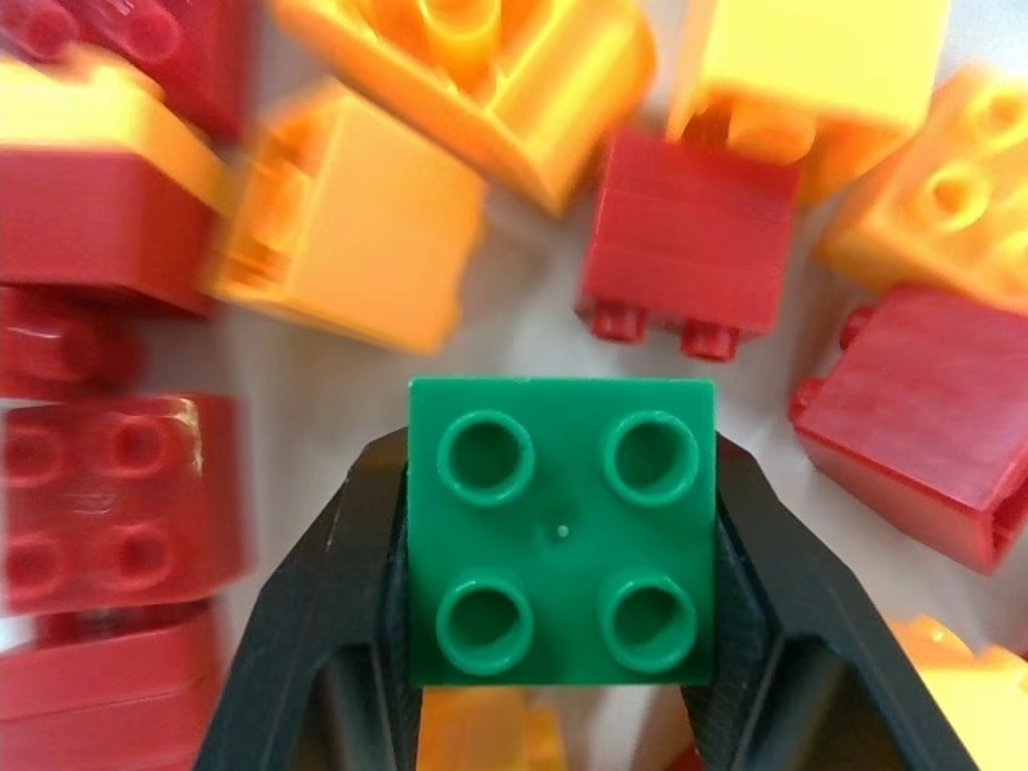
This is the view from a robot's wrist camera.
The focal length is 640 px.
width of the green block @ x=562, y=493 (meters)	0.033
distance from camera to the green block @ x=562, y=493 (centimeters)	6.9
